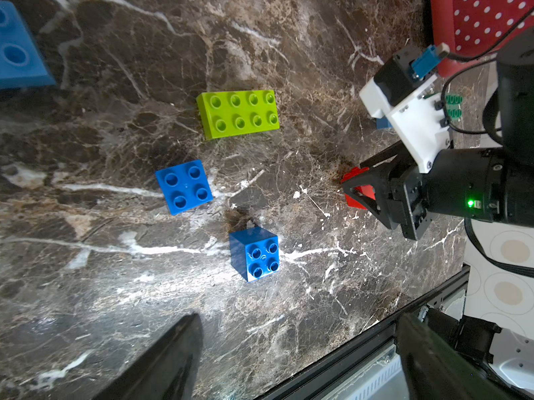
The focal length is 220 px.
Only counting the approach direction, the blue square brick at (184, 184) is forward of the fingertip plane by 0.091 m.
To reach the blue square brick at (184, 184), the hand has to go left.
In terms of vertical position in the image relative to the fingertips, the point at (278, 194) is further up.
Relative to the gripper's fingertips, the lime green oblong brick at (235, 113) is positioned 0.051 m left, 0.065 m up and 0.130 m forward.
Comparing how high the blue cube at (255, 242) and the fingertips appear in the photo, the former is higher.
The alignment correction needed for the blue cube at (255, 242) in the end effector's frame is 0.035 m left and 0.027 m down.
